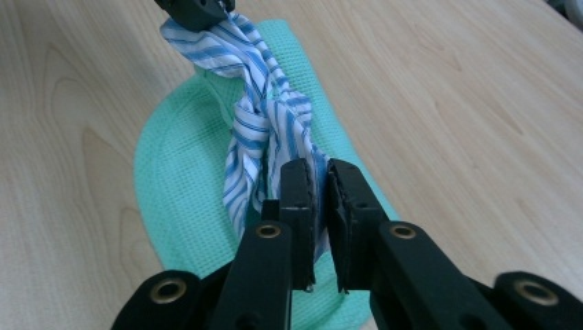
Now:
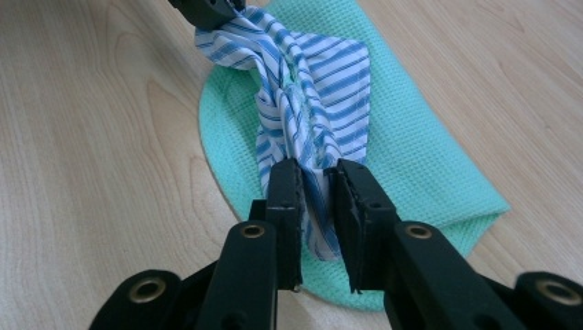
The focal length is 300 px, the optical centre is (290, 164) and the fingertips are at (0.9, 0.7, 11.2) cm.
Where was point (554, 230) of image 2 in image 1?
[472, 270]
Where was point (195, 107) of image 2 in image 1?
[131, 156]
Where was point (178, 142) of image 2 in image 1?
[110, 193]
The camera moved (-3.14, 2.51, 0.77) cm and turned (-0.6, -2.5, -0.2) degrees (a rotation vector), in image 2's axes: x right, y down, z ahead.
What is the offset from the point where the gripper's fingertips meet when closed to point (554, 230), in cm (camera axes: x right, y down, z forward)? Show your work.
Same point in image 1: (472, 270)
Lens distortion: small
Without the rotation = (472, 270) rotated by (0.6, 2.5, 0.2) degrees = (489, 270)
Disparity in x = 489 - 554 = -65 px
Pixels from centre = 489 - 290 = 199 px
Depth = (focal length * move right - pixels from centre * move ahead) / disparity = (300 * (-3.14) - 199 * 0.77) / (-65) = (-942 - 153.23) / (-65) = -1095.23 / (-65) = 16.8 cm
Right of the camera = (x - centre x) * depth / focal length = (554 - 290) * 16.8 / 300 = 14.8 cm
Down from the camera = (y - centre y) * depth / focal length = (230 - 164) * 16.8 / 300 = 3.7 cm
Offset = (right, down, depth) - fingertips = (14.8, 3.7, 16.8) - (0.9, 0.7, 11.2) = (13.9, 3.0, 5.6) cm
Would the fingertips close on that exact spot? no
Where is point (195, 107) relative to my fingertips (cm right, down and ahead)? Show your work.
Same point in image 1: (131, 156)
Lens distortion: small
Without the rotation = (131, 156) rotated by (0.6, 2.5, 0.2) degrees = (147, 153)
Disparity in x = 147 - 195 = -48 px
Pixels from centre = 147 - 290 = -143 px
Depth = (focal length * move right - pixels from centre * move ahead) / disparity = (300 * (-3.14) - (-143) * 0.77) / (-48) = (-942 - (-110.11)) / (-48) = -831.89 / (-48) = 17.3 cm
Right of the camera = (x - centre x) * depth / focal length = (195 - 290) * 17.3 / 300 = -5.5 cm
Down from the camera = (y - centre y) * depth / focal length = (107 - 164) * 17.3 / 300 = -3.3 cm
Offset = (right, down, depth) - fingertips = (-5.5, -3.3, 17.3) - (0.9, 0.7, 11.2) = (-6.4, -4.0, 6.1) cm
Would the fingertips close on that exact spot? no
